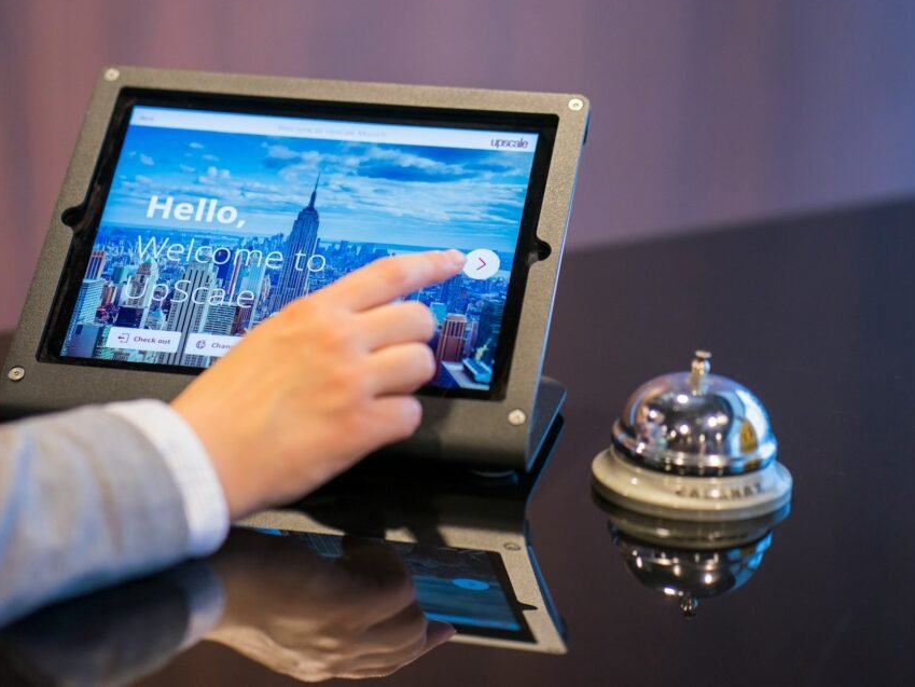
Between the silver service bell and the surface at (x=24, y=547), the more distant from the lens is the silver service bell.
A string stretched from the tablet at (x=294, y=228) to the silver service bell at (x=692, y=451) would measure 23.8 centimetres.
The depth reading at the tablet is 95.7 centimetres.
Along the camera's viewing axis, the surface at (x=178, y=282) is 95.4 centimetres out.
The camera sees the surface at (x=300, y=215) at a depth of 96.1 centimetres.
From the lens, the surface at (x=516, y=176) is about 94.8 centimetres away.
